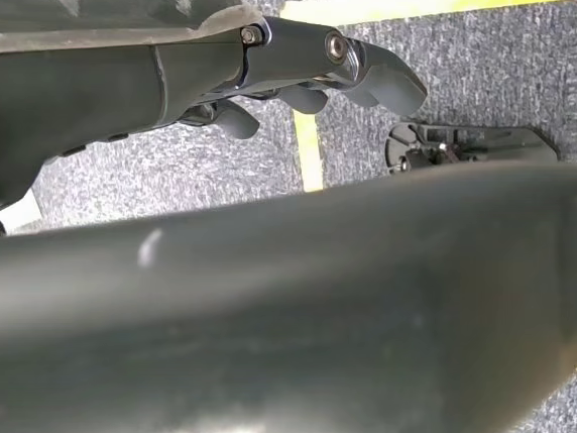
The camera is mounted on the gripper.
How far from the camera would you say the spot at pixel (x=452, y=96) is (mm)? That's 669 millimeters.
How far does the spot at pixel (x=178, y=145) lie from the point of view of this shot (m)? The depth is 1.074 meters.
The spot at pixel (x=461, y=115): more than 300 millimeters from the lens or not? Yes.
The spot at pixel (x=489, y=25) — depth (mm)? Its depth is about 602 millimeters.
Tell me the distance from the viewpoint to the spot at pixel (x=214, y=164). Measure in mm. Its depth is about 1031 millimeters.
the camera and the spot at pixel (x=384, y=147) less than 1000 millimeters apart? Yes.
